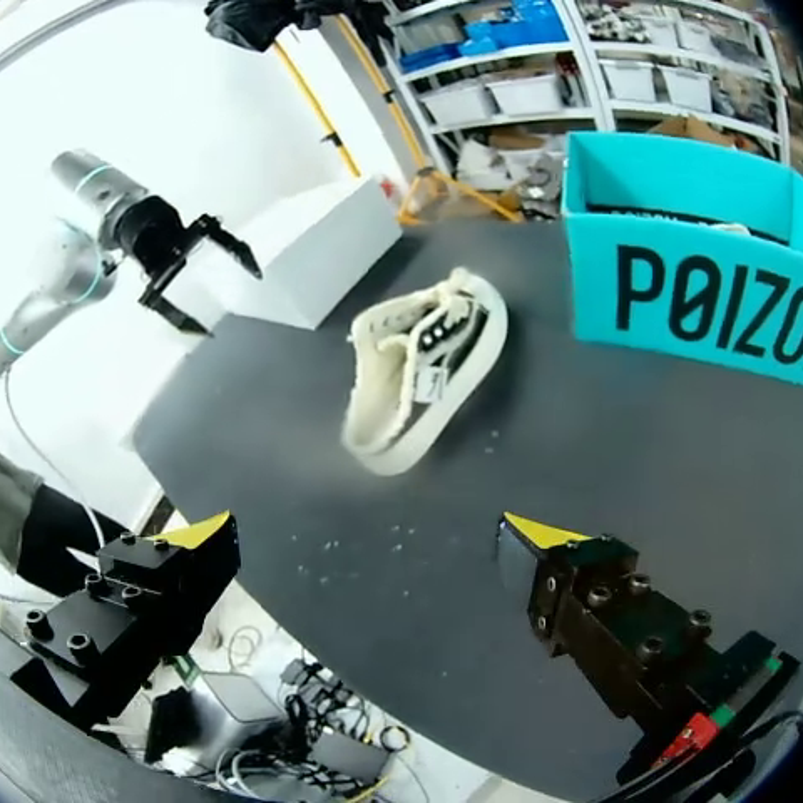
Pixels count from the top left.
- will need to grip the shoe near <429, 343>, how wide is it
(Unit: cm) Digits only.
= 13.7
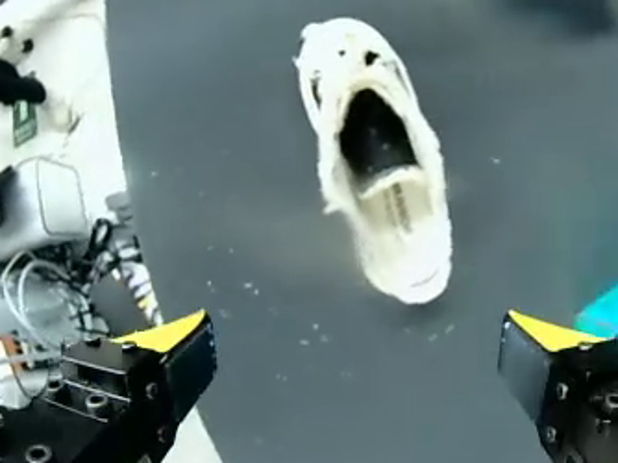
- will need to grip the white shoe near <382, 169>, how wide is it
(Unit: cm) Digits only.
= 8.7
